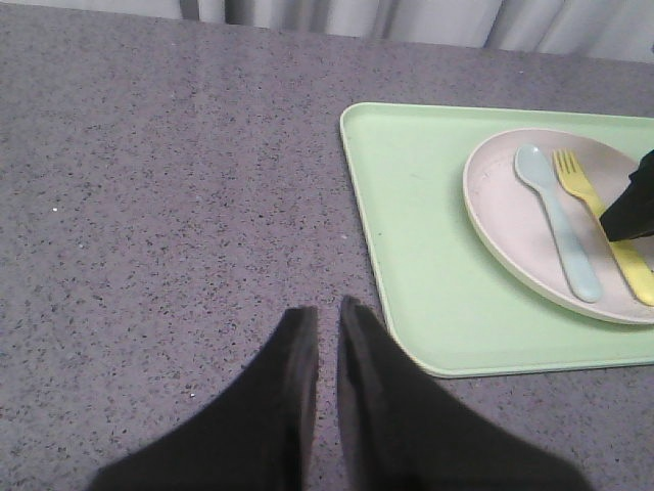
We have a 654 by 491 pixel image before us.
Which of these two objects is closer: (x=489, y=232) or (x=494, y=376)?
(x=494, y=376)

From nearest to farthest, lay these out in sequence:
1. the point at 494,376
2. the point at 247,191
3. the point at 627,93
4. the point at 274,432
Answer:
the point at 274,432, the point at 494,376, the point at 247,191, the point at 627,93

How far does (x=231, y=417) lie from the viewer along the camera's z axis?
0.071 meters

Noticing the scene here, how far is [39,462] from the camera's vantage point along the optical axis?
245 mm

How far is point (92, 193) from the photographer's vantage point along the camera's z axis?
1.175ft

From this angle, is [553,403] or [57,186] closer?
[553,403]

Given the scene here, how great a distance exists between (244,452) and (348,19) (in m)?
0.561

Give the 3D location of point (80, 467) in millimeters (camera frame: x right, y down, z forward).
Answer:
(-121, 120, 246)

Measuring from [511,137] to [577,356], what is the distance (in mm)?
200

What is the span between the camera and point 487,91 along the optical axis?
0.544 m

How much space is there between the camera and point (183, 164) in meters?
0.393

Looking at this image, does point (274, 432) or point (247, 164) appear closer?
point (274, 432)

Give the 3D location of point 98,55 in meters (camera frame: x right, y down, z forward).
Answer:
(-0.211, -0.154, 0.465)

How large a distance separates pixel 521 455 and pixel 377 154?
0.386 metres

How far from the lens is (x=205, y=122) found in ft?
1.413

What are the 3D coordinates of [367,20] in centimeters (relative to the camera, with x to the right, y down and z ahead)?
(4.5, -22.7, 56.9)

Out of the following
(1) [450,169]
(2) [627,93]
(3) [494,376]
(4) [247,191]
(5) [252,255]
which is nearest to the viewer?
(3) [494,376]

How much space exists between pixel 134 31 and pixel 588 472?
522 millimetres

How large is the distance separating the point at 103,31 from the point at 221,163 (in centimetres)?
21.3

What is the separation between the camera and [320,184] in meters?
0.403

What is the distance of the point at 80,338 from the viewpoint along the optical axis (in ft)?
0.947

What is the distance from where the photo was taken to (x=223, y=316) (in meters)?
0.312

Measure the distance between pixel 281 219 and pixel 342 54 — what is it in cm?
25.2
